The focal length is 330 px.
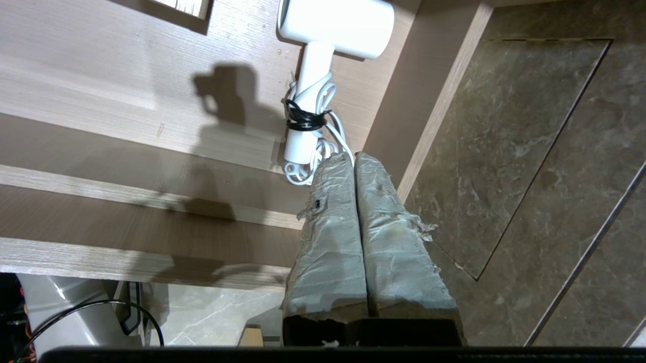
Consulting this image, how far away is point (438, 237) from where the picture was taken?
47.6 cm

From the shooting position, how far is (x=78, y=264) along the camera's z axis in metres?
0.246

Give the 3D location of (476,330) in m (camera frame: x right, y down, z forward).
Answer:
(0.188, 0.184, 0.396)

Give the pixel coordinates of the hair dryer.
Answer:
[335, 23]

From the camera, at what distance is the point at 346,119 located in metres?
0.472

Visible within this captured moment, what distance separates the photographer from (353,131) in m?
0.482

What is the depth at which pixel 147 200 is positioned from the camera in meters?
0.322

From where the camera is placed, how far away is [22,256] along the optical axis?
0.234m

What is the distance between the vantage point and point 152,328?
2.147ft

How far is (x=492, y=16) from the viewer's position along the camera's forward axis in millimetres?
424
